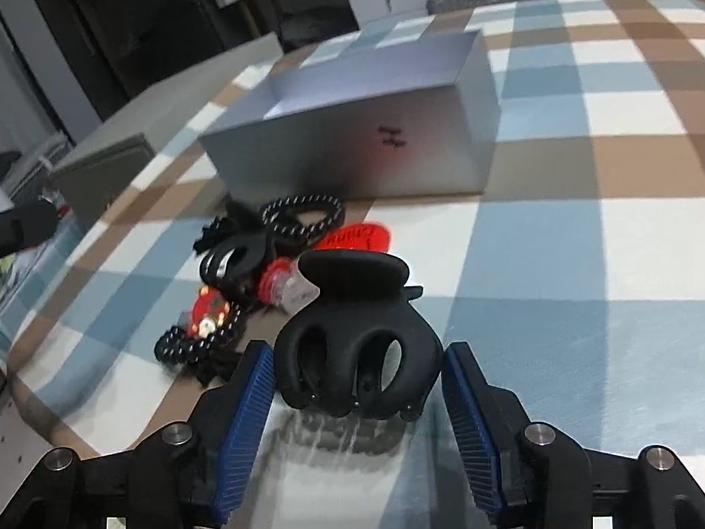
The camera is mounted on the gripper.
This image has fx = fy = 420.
Relative to the camera, the black hair clip at pixel column 331, row 350 sits at a depth of 11.3 cm.
The estimated width of the black hair clip at pixel column 331, row 350 is 4.6 cm.
The distance from the camera to the grey rectangular box at pixel column 403, row 118 is 20.4 cm.
